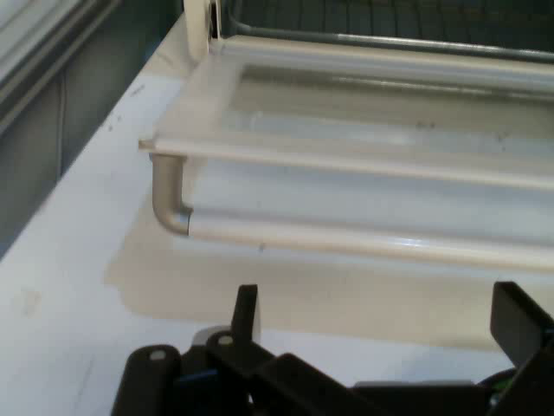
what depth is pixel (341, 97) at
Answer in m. Around 0.49 metres
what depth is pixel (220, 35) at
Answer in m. Around 0.51 metres
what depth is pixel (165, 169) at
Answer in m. Around 0.28 metres
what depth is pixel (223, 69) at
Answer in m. Around 0.43 metres
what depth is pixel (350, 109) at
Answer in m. Around 0.48 metres
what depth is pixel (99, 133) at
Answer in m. Around 0.49 metres
